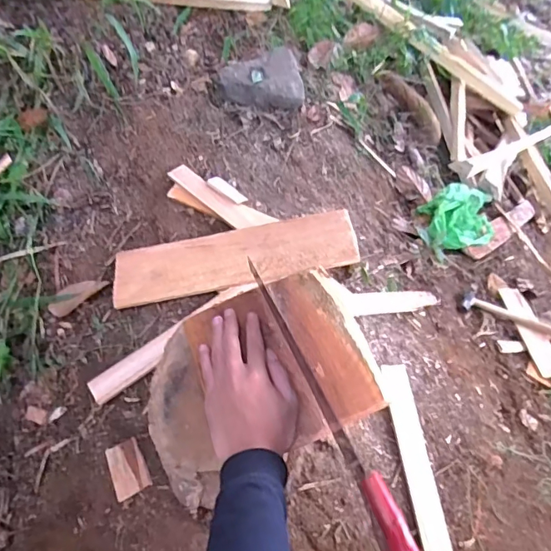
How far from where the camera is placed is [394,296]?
81.6 cm

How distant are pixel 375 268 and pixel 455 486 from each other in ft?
1.209

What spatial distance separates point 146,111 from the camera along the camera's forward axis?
0.917 m

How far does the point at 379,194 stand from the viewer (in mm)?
1030

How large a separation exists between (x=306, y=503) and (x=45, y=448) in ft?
1.305

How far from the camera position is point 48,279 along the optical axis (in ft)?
2.675

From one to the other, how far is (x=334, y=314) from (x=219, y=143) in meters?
0.504

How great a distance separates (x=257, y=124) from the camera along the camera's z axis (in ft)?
3.151

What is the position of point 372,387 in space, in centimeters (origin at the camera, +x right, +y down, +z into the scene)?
(10.6, 12.3, 52.6)

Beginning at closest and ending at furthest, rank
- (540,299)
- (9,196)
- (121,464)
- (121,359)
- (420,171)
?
(121,464) → (121,359) → (9,196) → (540,299) → (420,171)

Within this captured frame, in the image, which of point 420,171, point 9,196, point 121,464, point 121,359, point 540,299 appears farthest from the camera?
point 420,171

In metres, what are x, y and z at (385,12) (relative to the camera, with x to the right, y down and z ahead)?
(0.273, -0.652, 1.190)

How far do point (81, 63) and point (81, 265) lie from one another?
406 mm

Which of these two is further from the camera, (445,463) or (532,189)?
(532,189)

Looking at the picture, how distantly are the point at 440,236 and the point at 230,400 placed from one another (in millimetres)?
685

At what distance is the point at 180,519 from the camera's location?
0.612m

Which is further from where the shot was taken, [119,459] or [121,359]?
[121,359]

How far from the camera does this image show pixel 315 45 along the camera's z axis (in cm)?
107.7

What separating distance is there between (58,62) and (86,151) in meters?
0.194

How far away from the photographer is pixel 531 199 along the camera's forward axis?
1.190 meters

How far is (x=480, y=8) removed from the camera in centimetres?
166.9

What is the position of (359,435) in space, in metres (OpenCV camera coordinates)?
(0.116, 0.223, 0.667)

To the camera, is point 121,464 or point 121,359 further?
point 121,359
